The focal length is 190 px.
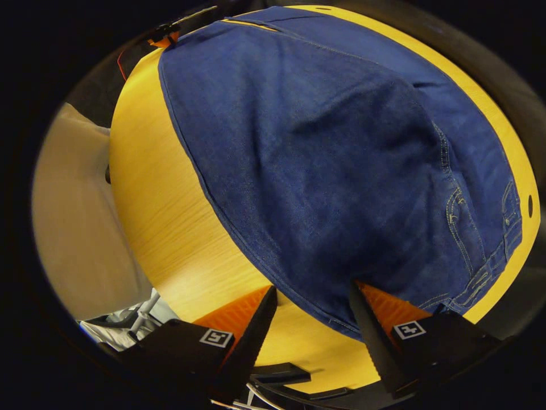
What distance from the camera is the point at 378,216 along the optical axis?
0.373ft

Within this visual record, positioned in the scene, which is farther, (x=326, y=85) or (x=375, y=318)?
(x=326, y=85)

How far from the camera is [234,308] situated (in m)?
0.100

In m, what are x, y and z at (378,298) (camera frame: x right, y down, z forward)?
(0.066, 0.070, 0.089)

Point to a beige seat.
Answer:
[76,222]

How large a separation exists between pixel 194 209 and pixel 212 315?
0.298ft

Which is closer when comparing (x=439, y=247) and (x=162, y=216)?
(x=439, y=247)

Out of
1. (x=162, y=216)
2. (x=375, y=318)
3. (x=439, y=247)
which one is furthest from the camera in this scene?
(x=162, y=216)

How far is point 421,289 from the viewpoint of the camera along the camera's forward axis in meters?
0.096

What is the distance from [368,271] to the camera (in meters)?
0.113

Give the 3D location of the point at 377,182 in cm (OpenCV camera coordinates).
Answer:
(7.5, -1.9, 11.5)

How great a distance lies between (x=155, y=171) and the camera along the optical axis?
15.0cm

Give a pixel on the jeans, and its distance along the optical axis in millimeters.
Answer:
[327, 160], 123 millimeters

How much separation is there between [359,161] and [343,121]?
3.9 cm

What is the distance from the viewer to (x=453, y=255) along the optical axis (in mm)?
92

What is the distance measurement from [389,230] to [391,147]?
2.92 inches

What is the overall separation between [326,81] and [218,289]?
8.70 inches

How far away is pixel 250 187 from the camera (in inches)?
5.02

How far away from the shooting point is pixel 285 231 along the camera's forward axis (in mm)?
124
